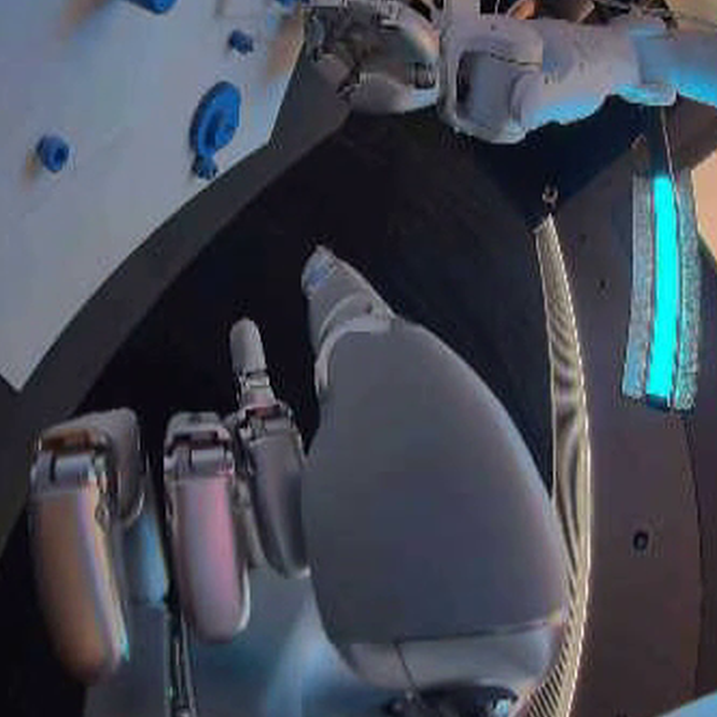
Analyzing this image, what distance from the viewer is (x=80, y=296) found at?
16.9cm

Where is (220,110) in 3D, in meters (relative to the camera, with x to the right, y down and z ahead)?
(-0.118, -0.182, 0.209)

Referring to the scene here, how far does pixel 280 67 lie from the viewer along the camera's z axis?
0.271 meters

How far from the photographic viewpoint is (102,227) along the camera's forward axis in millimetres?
161

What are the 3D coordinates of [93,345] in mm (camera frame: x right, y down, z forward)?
(-279, -17, 228)

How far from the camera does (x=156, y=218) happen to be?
23.0cm

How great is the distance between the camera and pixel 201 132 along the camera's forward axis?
0.206 metres

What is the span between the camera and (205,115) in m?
0.197

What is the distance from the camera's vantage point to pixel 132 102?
0.124m

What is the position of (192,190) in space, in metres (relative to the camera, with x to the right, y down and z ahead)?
(-0.176, -0.151, 0.266)

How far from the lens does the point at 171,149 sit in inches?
7.65

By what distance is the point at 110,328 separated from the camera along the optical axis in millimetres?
252
